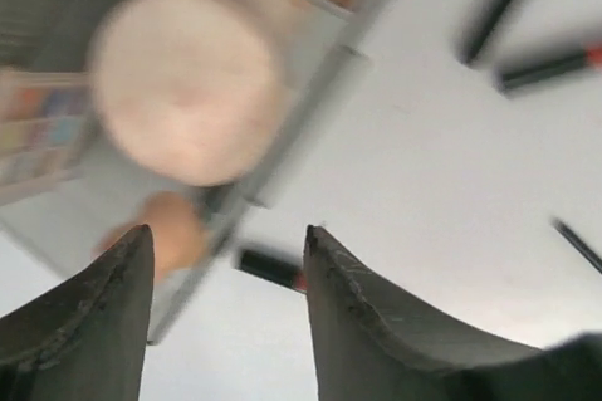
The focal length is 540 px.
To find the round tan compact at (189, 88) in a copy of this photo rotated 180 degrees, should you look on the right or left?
right
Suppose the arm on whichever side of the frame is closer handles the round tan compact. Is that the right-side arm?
no
